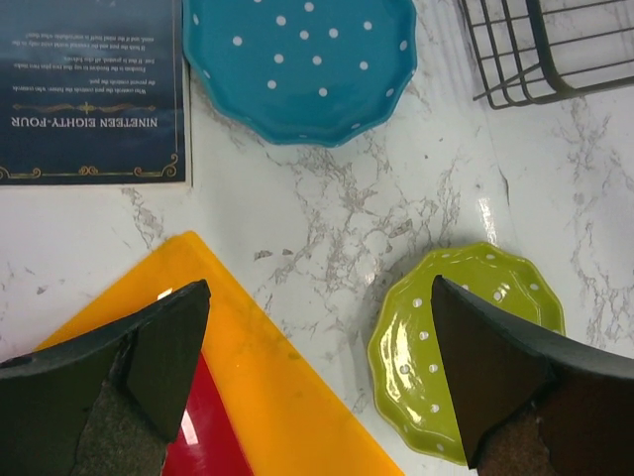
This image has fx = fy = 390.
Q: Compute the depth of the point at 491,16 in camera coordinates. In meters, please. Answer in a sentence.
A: The camera is separated from the point at 491,16 by 0.375 m.
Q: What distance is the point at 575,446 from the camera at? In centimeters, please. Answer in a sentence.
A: Looking through the camera, the point at 575,446 is about 6.5 cm away.
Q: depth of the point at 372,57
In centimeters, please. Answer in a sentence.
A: The range from the camera to the point at 372,57 is 34.1 cm.
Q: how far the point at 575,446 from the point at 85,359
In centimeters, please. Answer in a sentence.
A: A string stretched from the point at 575,446 to the point at 85,359 would measure 9.1 cm.
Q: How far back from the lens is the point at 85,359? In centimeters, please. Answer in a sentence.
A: From where the picture was taken, the point at 85,359 is about 7.5 cm away.
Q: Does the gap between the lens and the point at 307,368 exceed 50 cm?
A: No
